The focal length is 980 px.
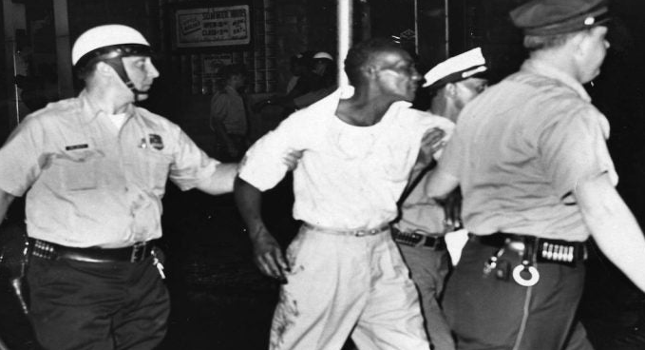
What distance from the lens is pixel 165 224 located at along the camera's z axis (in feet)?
40.2

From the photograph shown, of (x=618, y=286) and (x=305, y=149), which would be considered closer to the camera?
(x=305, y=149)

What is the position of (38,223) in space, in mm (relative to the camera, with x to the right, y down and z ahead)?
(-1237, 209, 4245)

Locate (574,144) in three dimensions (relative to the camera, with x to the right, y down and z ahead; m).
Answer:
(0.84, -0.10, 3.29)

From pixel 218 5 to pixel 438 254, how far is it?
442 inches

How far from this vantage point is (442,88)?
5250 millimetres

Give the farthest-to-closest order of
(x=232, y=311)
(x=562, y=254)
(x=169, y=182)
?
(x=169, y=182)
(x=232, y=311)
(x=562, y=254)

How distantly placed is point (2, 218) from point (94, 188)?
1.40ft

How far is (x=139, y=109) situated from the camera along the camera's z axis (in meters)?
4.70

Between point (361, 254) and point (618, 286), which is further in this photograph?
point (618, 286)

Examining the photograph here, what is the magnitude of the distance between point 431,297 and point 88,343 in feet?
5.59

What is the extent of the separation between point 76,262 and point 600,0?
2.39m

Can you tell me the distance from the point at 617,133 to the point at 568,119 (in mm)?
12332

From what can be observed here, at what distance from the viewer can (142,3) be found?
1612 centimetres

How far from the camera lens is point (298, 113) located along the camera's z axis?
4.26 metres

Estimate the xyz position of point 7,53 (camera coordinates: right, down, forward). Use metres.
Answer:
(-5.76, -2.21, 17.79)

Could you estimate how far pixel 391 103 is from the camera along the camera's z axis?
440 cm

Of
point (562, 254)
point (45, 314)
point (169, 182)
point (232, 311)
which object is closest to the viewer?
point (562, 254)

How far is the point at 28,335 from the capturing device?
7.15 meters

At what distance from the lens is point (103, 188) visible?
14.1 ft

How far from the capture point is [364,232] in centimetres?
422

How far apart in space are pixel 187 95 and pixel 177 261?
664 cm

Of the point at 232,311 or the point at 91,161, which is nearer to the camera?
the point at 91,161
